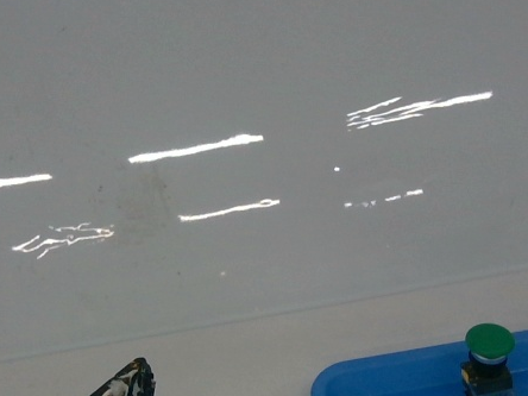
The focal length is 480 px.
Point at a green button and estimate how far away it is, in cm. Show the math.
Pixel: (489, 341)
Edges: (465, 341), (514, 341)
Apparent size = 514 - 465 = 49 px
Actual size ≈ 3.8 cm
Distance from the camera = focal length * actual size / apparent size = 480 * 3.8 / 49 = 37.2 cm
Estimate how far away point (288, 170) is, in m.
0.569
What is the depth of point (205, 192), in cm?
57.5
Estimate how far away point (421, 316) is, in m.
0.545
